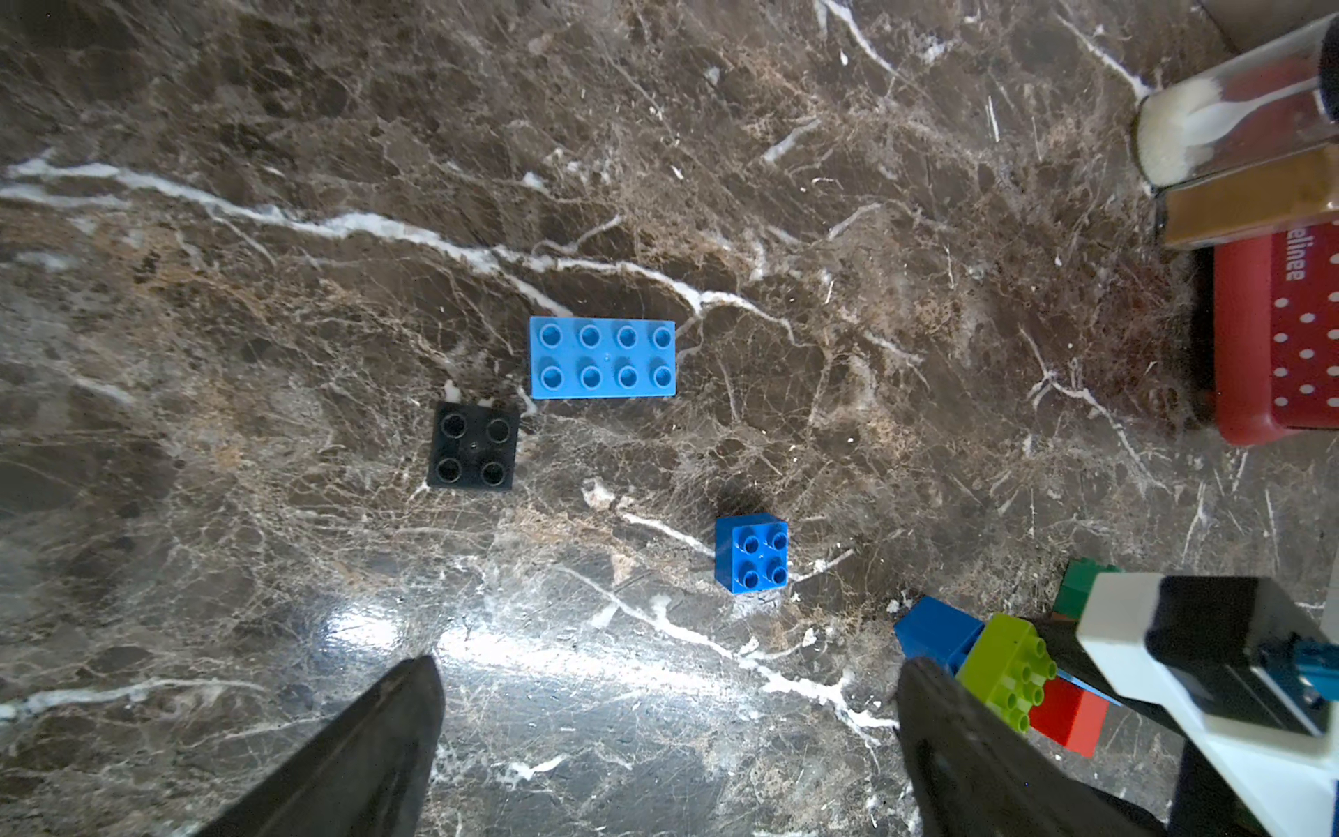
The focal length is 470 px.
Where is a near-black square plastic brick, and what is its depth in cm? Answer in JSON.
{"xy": [471, 460], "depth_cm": 18.6}
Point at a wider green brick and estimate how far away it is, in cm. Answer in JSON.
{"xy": [1006, 672], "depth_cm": 23.8}
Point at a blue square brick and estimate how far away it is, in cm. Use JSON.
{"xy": [936, 632], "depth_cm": 27.6}
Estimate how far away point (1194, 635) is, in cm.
14.2
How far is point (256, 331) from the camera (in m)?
0.176
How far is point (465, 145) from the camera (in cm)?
19.7
